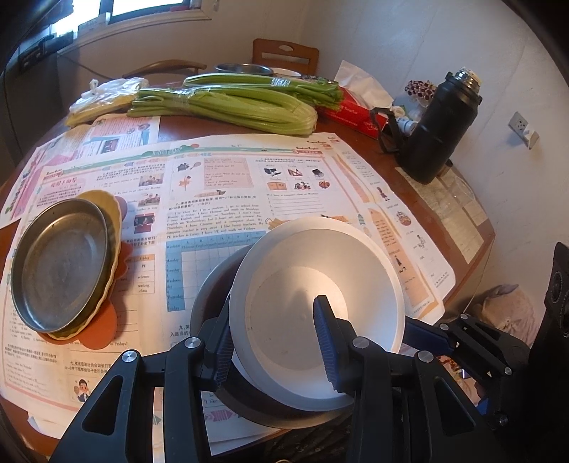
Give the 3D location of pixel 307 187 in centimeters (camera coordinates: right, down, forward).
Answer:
(3.6, -7.7, 29.4)

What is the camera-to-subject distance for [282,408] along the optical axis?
112 millimetres

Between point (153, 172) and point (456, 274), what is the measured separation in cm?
49.6

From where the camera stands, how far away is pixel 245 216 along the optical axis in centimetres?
24.1

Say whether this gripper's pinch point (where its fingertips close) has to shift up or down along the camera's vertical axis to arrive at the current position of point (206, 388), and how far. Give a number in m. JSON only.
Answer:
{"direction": "down", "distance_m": 0.018}

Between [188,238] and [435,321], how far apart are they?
1.029 ft

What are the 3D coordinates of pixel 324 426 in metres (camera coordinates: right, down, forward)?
(0.061, 0.255, 0.224)

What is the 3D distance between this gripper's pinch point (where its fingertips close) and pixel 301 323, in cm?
2.8

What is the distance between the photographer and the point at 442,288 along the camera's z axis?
0.255 metres

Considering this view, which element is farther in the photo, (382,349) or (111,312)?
(111,312)

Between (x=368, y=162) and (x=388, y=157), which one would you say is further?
(x=388, y=157)

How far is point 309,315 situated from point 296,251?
48 millimetres

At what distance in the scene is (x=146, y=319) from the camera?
0.157 m

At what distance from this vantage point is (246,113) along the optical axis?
1.090 feet

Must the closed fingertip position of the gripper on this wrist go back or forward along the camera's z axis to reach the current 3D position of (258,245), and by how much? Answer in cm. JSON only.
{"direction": "back", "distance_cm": 1.9}

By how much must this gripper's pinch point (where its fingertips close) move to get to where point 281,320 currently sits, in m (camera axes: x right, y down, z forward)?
(0.001, 0.016, 0.011)

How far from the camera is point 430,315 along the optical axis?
0.224 meters

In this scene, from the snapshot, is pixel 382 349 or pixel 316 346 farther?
pixel 316 346

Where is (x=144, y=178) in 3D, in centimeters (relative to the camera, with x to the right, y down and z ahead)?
(-18.4, -8.8, 24.5)

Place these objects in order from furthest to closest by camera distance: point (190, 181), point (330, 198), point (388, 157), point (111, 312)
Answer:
point (388, 157) → point (330, 198) → point (190, 181) → point (111, 312)

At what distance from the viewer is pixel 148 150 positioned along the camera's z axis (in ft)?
0.899

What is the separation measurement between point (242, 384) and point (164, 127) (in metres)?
0.416

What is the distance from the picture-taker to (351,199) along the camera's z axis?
301 millimetres

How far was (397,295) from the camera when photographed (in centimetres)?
12.7

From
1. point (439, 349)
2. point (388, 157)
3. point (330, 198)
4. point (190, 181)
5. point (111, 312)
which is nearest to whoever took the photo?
point (439, 349)

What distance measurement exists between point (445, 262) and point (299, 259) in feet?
0.972

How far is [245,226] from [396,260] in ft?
0.645
